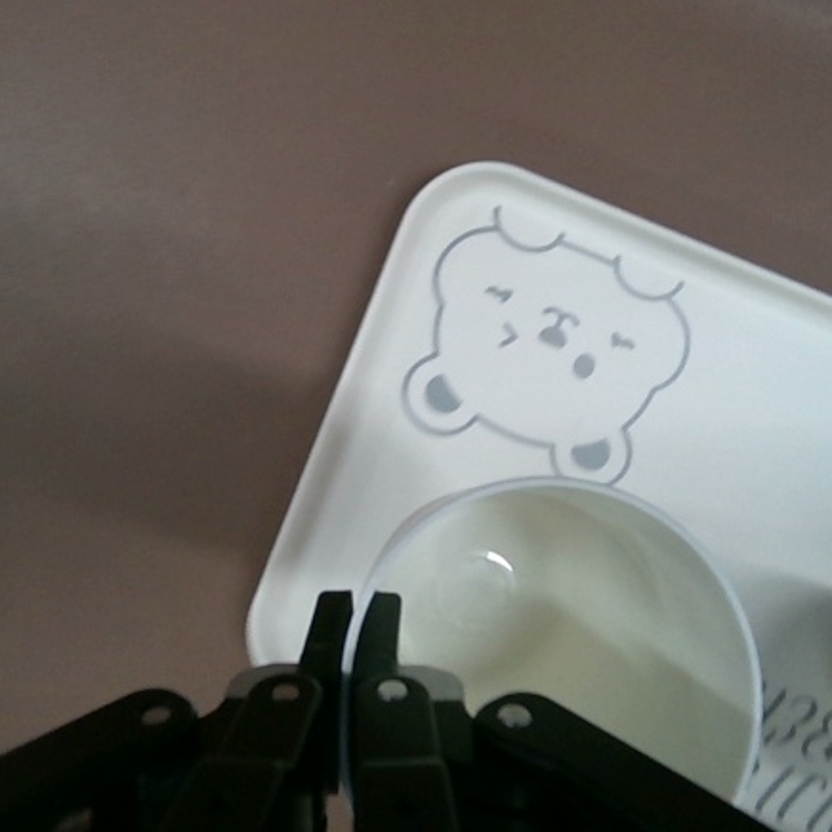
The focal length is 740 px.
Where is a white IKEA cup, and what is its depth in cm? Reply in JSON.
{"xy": [556, 588], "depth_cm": 20.0}
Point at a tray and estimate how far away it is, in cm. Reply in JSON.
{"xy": [546, 331], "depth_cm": 28.6}
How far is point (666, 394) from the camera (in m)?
0.287
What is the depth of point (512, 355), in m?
0.286
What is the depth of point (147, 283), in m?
0.287
